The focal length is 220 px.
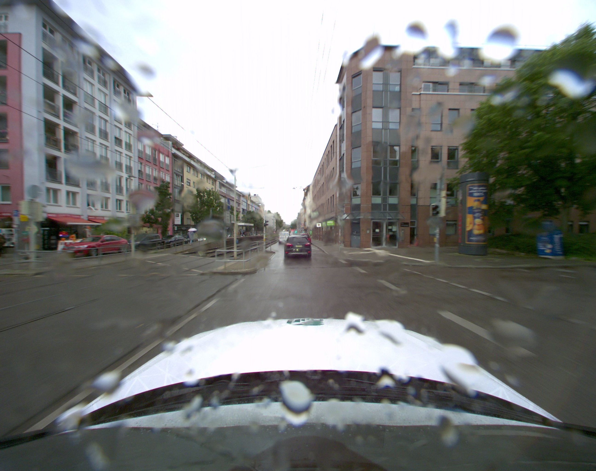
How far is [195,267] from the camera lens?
11.0 meters

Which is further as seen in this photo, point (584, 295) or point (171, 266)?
point (171, 266)

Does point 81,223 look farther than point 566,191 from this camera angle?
Yes

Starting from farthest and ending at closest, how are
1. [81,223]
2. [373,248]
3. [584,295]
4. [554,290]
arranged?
[81,223] → [373,248] → [554,290] → [584,295]

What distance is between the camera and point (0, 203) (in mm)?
18657

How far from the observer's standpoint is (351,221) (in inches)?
826

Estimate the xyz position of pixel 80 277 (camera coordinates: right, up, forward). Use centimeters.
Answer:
(-849, -162, 853)

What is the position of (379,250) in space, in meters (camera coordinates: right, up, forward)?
(6.00, -1.25, 17.22)

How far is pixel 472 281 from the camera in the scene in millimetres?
6488

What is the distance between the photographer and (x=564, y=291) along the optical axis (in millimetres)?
5274

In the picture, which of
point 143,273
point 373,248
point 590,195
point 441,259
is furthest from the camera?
point 373,248

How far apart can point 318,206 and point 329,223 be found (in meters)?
17.7

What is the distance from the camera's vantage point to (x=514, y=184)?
41.2 feet

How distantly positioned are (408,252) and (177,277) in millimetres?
13841

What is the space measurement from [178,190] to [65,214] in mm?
22848

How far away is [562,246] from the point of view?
10.9m

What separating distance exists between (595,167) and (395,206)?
36.4 ft

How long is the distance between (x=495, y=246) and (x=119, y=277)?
2040 cm

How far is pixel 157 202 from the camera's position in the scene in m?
30.6

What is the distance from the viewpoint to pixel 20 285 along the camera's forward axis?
23.4 feet

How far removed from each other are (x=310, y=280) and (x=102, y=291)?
19.7 ft

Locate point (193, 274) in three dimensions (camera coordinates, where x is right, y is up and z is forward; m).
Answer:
(-4.25, -1.54, 8.73)

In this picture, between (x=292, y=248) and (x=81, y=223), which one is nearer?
(x=292, y=248)
